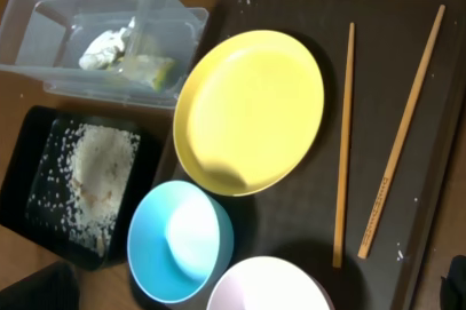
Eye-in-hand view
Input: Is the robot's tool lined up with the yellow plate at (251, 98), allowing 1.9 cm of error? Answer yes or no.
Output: No
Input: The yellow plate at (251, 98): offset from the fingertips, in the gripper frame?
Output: Left by 0.6 cm, down by 4.3 cm and forward by 33.1 cm
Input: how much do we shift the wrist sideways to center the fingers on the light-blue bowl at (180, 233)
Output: Left by 8.5 cm
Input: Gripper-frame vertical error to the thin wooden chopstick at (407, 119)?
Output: Down by 3.4 cm
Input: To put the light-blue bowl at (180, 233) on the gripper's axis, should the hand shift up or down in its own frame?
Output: Down
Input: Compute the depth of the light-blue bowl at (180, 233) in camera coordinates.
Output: ~41.9 cm
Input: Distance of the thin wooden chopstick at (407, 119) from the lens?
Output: ~32.4 cm
